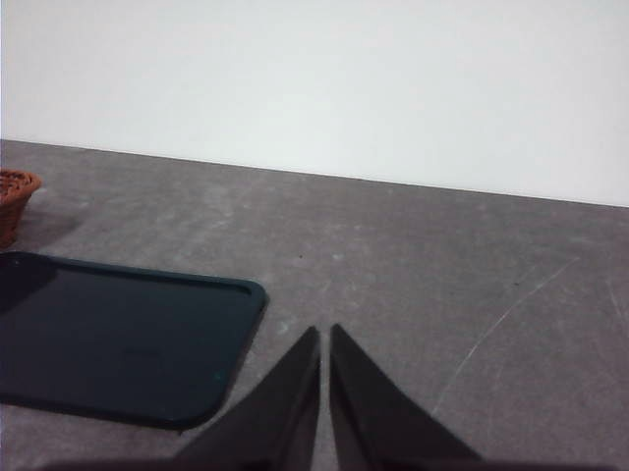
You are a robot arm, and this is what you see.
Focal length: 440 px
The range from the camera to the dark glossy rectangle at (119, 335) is 340 mm.
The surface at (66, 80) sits 722 mm from the camera.
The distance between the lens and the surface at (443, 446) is 68 mm.
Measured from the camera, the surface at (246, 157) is 735 mm away.
